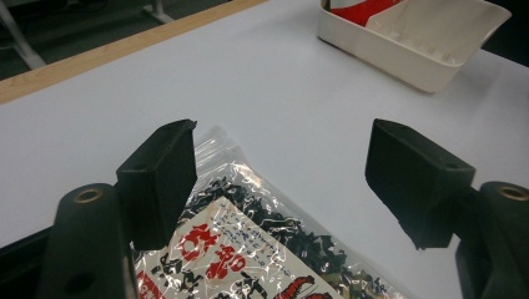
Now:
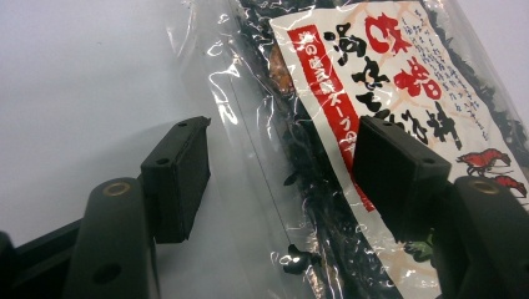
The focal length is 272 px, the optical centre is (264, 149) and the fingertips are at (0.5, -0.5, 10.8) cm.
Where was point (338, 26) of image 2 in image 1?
[161, 259]
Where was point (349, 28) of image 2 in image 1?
[168, 256]
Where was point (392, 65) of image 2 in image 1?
[203, 264]
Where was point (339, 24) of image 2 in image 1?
[162, 256]
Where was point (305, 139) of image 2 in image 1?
out of view
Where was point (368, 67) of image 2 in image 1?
[186, 277]
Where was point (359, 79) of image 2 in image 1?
[182, 287]
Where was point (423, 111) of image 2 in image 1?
[232, 285]
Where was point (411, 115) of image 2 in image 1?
[222, 295]
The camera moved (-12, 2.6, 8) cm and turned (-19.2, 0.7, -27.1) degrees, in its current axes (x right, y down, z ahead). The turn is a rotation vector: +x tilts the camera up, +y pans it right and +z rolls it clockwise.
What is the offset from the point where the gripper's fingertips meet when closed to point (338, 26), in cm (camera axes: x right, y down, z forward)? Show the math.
Match in image 1: (161, 259)
Lens distortion: small
Corrected for the turn = (161, 259) rotated by (19.2, -0.7, 27.1) degrees = (145, 110)
Parallax in x = 145 - 338 = -193 px
Pixels from centre = 145 - 264 = -119 px
Depth = (focal length * move right - pixels from centre * move ahead) / parallax = (272 * (-12) - (-119) * 8) / (-193) = (-3264 - (-952)) / (-193) = -2312 / (-193) = 12.0 cm
Right of the camera = (x - centre x) * depth / focal length = (338 - 264) * 12.0 / 272 = 3.3 cm
Down from the camera = (y - centre y) * depth / focal length = (26 - 149) * 12.0 / 272 = -5.4 cm
Offset = (right, down, depth) - fingertips = (3.3, -5.4, 12.0) - (0.5, -0.5, 10.8) = (2.8, -4.9, 1.2) cm
Between the fingers? no
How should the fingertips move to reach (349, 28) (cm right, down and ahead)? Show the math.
Match in image 1: (168, 256)
Lens distortion: small
Corrected for the turn = (168, 256) rotated by (19.2, -0.7, 27.1) degrees = (152, 110)
Parallax in x = 152 - 349 = -197 px
Pixels from centre = 152 - 264 = -112 px
Depth = (focal length * move right - pixels from centre * move ahead) / parallax = (272 * (-12) - (-112) * 8) / (-197) = (-3264 - (-896)) / (-197) = -2368 / (-197) = 12.0 cm
Right of the camera = (x - centre x) * depth / focal length = (349 - 264) * 12.0 / 272 = 3.8 cm
Down from the camera = (y - centre y) * depth / focal length = (28 - 149) * 12.0 / 272 = -5.3 cm
Offset = (right, down, depth) - fingertips = (3.8, -5.3, 12.0) - (0.5, -0.5, 10.8) = (3.3, -4.8, 1.2) cm
Between the fingers? no
